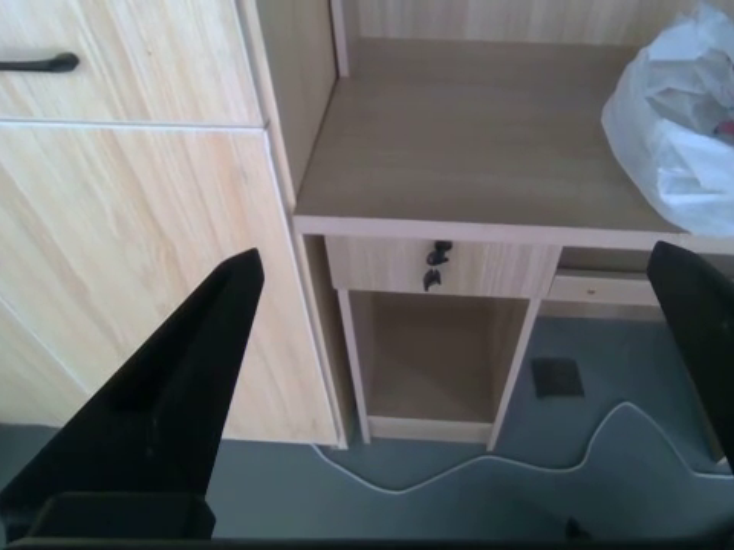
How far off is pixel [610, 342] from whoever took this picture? 1115 millimetres
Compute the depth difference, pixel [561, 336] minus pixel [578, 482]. 193 millimetres
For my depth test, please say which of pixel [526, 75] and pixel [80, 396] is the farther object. pixel [80, 396]
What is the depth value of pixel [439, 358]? 1010 millimetres
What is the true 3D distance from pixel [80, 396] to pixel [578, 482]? 917 millimetres
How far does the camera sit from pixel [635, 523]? 889 millimetres
